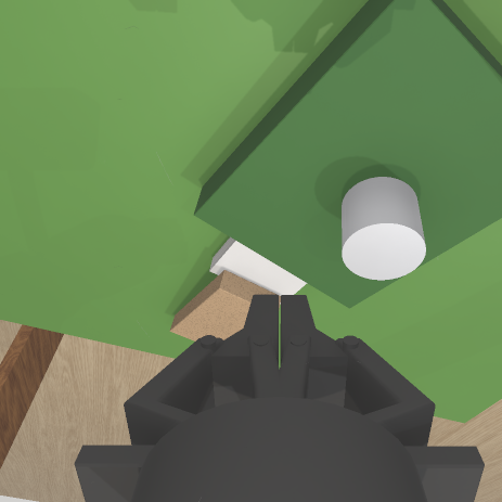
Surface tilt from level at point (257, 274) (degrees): 0
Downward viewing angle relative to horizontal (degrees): 43
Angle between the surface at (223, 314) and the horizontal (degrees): 9
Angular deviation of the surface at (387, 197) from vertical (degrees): 0
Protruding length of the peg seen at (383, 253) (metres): 0.04
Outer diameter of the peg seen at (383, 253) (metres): 0.05
